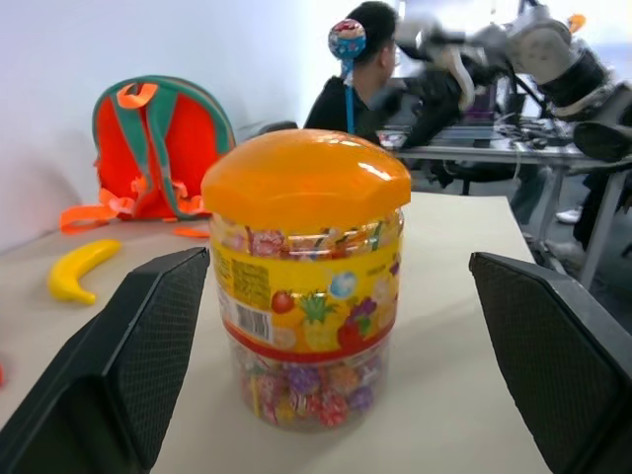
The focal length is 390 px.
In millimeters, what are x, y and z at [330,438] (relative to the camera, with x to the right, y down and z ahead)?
(11, 131, 252)

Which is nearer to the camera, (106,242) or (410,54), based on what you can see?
(410,54)

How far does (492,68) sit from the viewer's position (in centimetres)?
37.6

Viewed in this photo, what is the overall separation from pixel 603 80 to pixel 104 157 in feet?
2.35

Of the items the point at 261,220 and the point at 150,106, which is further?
the point at 150,106

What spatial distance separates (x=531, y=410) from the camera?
0.242ft

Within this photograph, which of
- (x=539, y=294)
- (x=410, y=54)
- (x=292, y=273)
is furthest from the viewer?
(x=410, y=54)

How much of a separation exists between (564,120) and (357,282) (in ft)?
1.13

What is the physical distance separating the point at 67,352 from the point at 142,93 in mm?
645

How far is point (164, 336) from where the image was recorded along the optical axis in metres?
0.07

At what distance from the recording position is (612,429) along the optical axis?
2.23 inches

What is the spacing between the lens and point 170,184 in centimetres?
66.9

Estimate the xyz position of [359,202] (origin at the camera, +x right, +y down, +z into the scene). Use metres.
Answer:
(0.025, -0.019, 0.207)

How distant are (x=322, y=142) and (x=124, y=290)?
17.6cm

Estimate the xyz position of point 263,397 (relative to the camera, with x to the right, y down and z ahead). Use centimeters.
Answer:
(-3.3, 10.6, 26.0)

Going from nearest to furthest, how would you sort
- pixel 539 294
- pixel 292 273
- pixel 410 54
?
pixel 539 294 → pixel 292 273 → pixel 410 54

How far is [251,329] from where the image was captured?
23.6cm

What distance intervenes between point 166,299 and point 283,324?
0.502ft

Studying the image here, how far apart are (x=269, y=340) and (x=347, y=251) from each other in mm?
73

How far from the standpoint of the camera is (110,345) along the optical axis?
5.9cm

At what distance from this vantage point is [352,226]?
0.681 ft

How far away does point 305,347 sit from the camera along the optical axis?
0.23m
